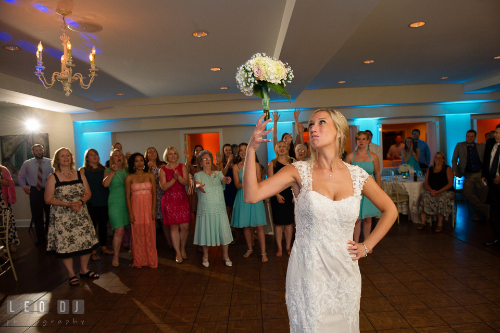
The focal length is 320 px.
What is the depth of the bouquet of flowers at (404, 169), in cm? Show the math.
Edge pixels: (398, 169), (413, 167)
Real span ≈ 34.3 cm
Apparent span = √((413 − 398)² + (169 − 167)²) = 15 px
Depth = focal length × real span ÷ apparent span = 320 × 34.3 ÷ 15 = 731.7 cm
